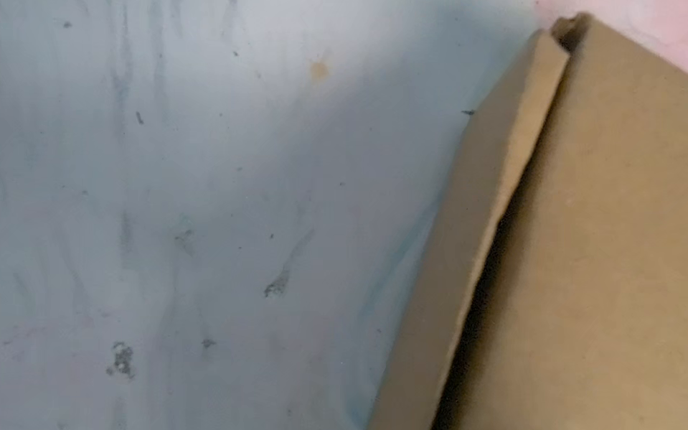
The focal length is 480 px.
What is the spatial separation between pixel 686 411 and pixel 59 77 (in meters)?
0.17

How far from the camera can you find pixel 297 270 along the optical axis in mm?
143

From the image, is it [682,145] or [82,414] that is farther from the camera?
[82,414]

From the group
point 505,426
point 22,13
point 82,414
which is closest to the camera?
point 505,426

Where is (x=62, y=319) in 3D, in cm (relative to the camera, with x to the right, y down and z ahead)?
(-7.0, 2.6, 13.9)

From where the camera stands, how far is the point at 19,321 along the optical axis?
13.8cm

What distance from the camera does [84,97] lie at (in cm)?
15.1

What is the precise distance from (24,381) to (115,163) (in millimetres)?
56

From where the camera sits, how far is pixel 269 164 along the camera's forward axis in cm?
14.9

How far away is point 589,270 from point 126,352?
11.8 cm

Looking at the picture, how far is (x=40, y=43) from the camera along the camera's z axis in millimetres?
153

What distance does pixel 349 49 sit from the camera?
158mm

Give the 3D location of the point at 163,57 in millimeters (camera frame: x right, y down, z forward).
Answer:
(-47, -38, 154)

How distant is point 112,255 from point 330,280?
0.184 feet

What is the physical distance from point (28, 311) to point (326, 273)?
0.242 ft

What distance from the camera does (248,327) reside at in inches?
5.49

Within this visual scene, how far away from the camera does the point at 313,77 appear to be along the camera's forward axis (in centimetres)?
15.5

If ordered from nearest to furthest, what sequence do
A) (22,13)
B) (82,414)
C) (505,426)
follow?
(505,426) → (82,414) → (22,13)

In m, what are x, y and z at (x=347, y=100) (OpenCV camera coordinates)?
(0.003, -0.030, 0.154)

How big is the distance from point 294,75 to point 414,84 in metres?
0.04

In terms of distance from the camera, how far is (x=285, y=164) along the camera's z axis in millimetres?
149

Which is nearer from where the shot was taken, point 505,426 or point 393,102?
point 505,426

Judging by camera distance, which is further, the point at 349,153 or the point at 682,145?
the point at 349,153
